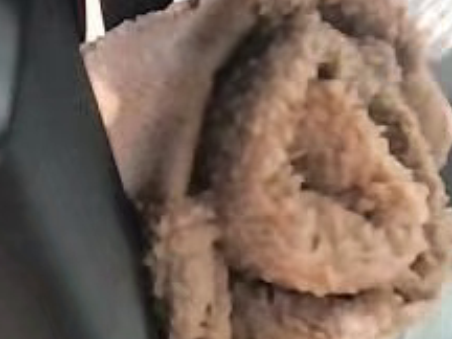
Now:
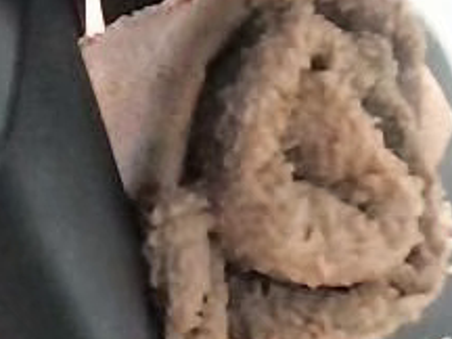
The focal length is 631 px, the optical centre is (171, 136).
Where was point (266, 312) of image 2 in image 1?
moved
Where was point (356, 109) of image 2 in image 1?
moved
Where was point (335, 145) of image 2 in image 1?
moved
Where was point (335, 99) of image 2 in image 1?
moved
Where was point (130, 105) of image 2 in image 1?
moved
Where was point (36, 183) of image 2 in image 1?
on the gripper
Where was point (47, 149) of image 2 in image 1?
on the gripper
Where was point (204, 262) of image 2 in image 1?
moved
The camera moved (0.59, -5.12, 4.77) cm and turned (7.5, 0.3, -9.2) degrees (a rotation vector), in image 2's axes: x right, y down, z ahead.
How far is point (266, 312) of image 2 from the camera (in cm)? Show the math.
In image 1: it moved, so can't triangulate
Depth ≈ 8.3 cm
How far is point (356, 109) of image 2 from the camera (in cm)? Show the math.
In image 1: it moved, so can't triangulate
Depth ≈ 7.6 cm
